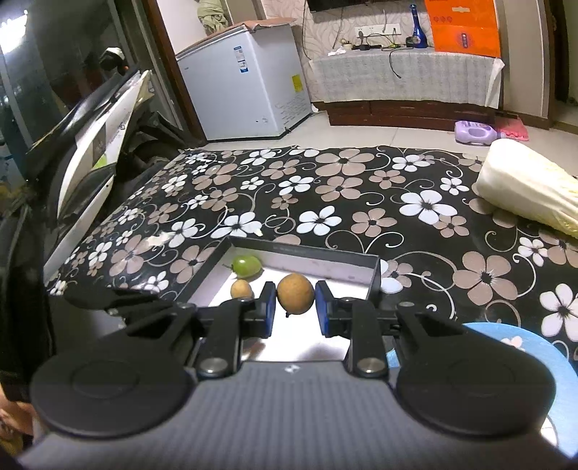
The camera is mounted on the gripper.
Does the green tomato at (x=247, y=265) have a width larger than 2 cm? (Y/N) Y
What's the depth of the green tomato at (x=247, y=265) in this frame? 28.2 cm
Guess how far the round brown fruit at (x=296, y=296) is from the lens. 13.2 cm
